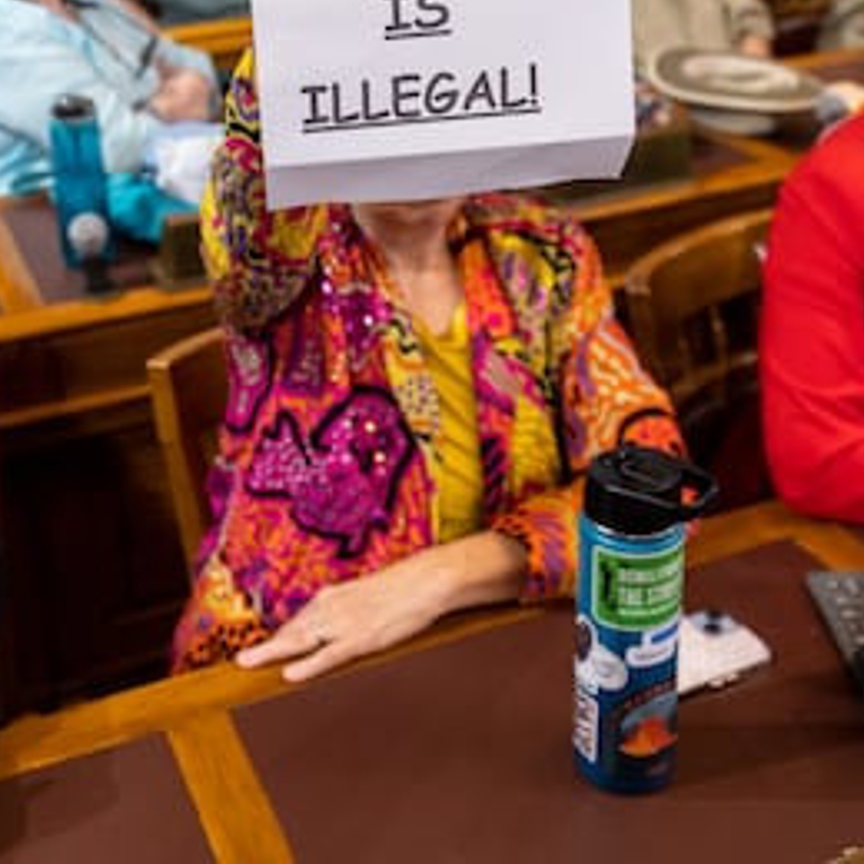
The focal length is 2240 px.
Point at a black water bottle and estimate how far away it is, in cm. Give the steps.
Location: (629, 613)
Endpoints: (619, 792), (643, 450)
Apparent size = √((643 - 619)² + (792 - 450)²) = 343 px
Physical size ≈ 23.0 cm
Distance from the camera = focal length × physical size / apparent size = 2240 × 23.0 / 343 = 150.2 cm
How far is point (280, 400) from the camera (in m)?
1.876
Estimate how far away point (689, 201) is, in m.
2.906
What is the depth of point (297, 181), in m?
1.482
